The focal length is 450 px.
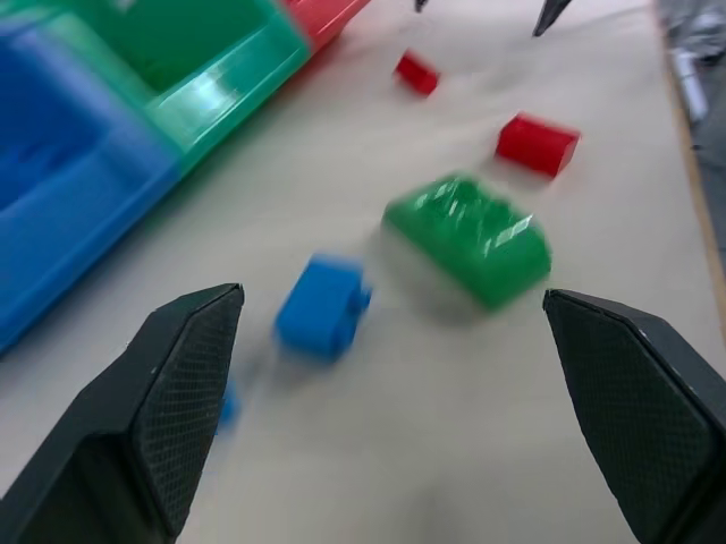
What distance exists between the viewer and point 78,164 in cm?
15.2

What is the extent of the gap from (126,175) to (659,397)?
0.17 metres

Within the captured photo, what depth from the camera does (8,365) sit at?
0.15m

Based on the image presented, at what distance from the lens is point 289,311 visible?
0.14 m

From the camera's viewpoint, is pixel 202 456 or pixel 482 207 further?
pixel 482 207

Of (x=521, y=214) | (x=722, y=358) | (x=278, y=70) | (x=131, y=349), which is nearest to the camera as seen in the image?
(x=131, y=349)

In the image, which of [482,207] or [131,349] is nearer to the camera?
[131,349]

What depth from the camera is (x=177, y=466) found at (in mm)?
67

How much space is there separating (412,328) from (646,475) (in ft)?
0.30

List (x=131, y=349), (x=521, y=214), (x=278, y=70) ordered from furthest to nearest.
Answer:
(x=278, y=70), (x=521, y=214), (x=131, y=349)

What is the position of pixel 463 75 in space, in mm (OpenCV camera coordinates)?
(63, -125, 279)

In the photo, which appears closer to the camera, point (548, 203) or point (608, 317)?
point (608, 317)

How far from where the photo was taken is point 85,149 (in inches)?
6.57

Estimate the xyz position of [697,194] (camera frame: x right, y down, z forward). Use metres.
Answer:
(0.143, -0.034, 0.189)

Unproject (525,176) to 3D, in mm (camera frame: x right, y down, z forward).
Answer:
(75, -45, 207)

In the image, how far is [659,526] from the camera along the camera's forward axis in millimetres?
64

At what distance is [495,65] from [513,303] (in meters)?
0.20

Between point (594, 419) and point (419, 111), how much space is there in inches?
8.23

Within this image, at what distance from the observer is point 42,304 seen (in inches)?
5.46

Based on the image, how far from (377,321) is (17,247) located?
115 millimetres

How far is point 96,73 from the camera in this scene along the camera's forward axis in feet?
0.53

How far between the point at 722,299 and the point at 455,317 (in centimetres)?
8.8

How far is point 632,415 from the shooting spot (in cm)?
7.0
